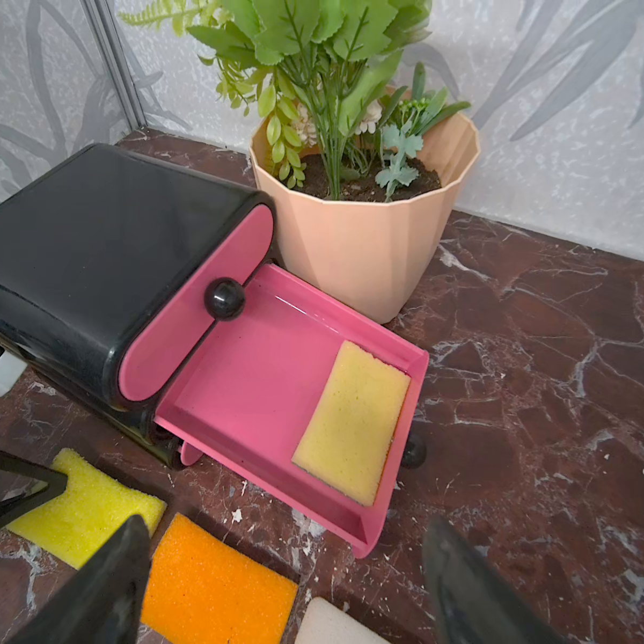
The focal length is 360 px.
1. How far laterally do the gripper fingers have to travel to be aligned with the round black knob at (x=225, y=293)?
Left 4.3 centimeters
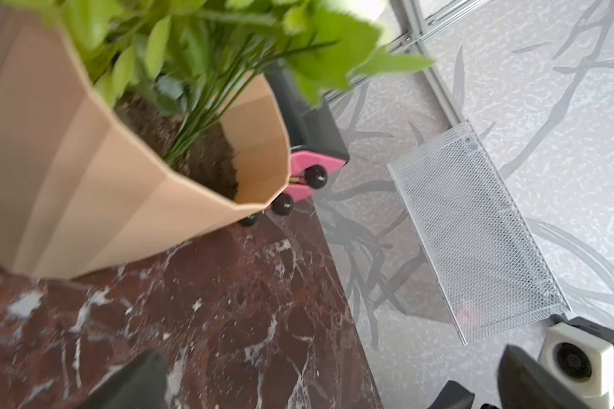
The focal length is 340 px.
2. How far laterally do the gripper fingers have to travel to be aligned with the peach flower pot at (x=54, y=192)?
Left 14.3 centimeters
